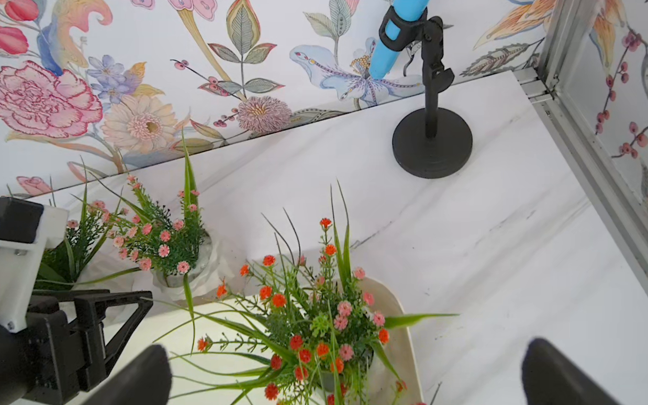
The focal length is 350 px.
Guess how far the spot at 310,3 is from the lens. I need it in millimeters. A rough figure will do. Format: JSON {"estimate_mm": 424}
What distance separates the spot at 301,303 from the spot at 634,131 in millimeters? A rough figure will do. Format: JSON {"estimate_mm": 457}
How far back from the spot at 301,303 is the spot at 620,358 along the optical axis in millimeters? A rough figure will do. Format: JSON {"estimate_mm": 62}
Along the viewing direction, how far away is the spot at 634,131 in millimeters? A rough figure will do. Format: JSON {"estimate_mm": 416}
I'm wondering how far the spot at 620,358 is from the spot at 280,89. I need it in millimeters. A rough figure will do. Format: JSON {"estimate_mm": 502}
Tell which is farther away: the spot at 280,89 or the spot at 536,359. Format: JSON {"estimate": "spot at 280,89"}
